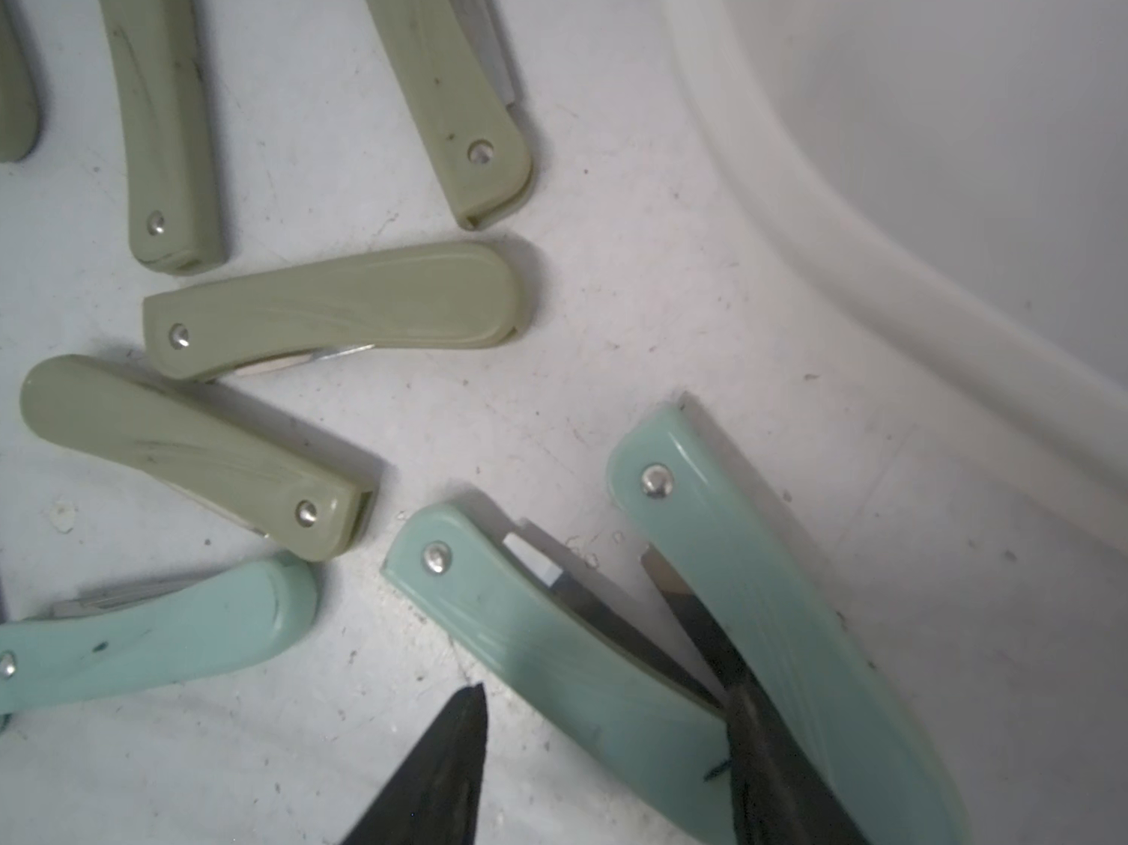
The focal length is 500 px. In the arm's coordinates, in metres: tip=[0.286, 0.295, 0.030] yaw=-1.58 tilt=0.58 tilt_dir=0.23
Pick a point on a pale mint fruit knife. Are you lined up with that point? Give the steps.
Pale mint fruit knife: at (138, 638)
Where the gripper would land: (614, 699)
Offset right in the picture: about -0.113 m
Offset up in the picture: about 0.005 m
Picture right, in the arm's axes = (cos(yaw), sin(yaw)) = (cos(-1.58), sin(-1.58)) = (-0.009, -1.000)
Picture up, in the arm's axes = (-sin(yaw), cos(yaw)) = (1.000, -0.009)
Move = offset right * picture right + offset up * picture up = -0.113 * (-0.009, -1.000) + 0.005 * (1.000, -0.009) = (0.006, 0.113) m
New position = tip + move = (0.286, 0.295) + (0.006, 0.113) = (0.292, 0.408) m
Distance to move = sqrt(0.006^2 + 0.113^2) = 0.113 m
Lined up (within 0.02 m)? 0.113 >= 0.02, so no
